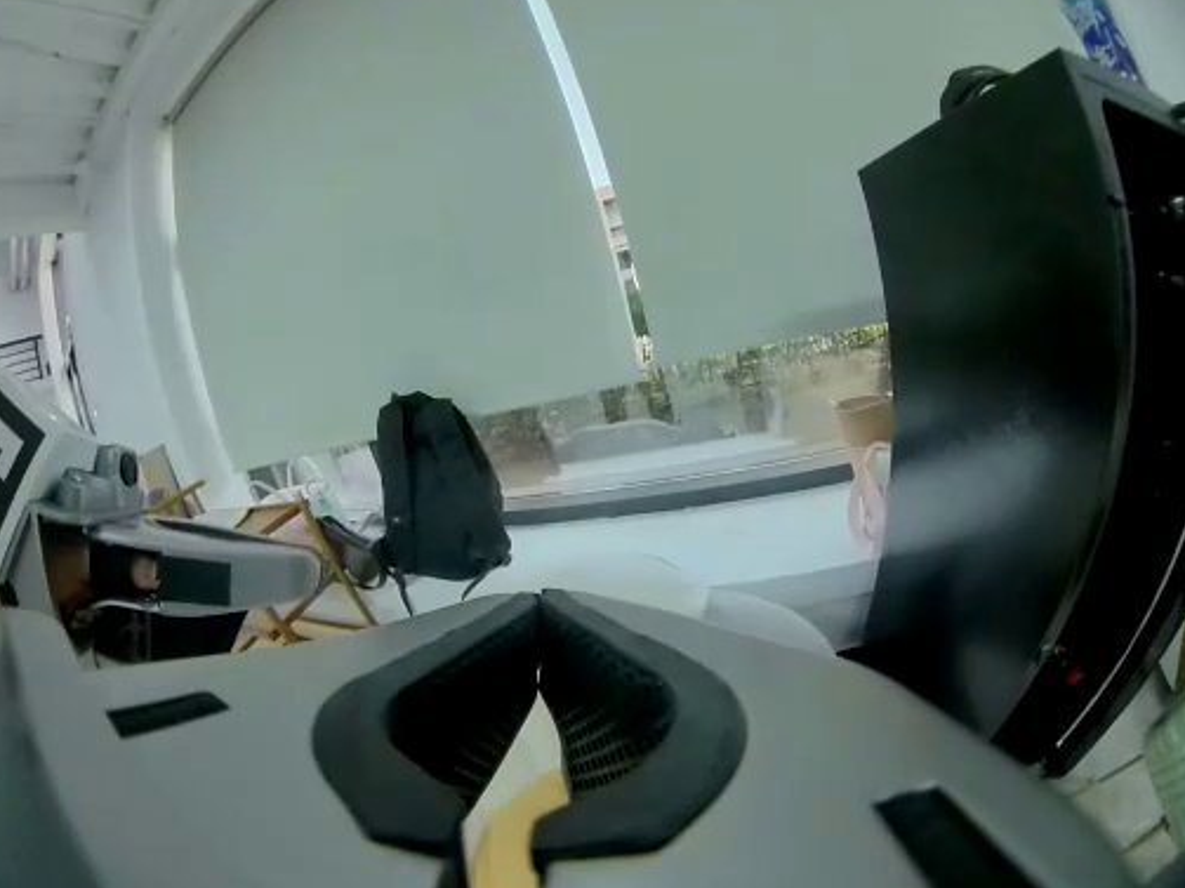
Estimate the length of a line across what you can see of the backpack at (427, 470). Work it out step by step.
Actual size ≈ 48.5 cm
Endpoints: (414, 393), (447, 578)
Size in pixels = √((447 − 414)² + (578 − 393)²) = 188 px
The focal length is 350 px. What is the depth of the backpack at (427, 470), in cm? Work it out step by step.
Depth = focal length × actual size / size in pixels = 350 × 48.5 / 188 = 90.3 cm
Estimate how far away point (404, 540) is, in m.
0.870
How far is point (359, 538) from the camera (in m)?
0.910
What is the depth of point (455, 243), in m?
0.801
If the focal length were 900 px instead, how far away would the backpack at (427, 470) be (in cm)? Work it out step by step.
Depth = focal length × actual size / size in pixels = 900 × 48.5 / 188 = 232.2 cm
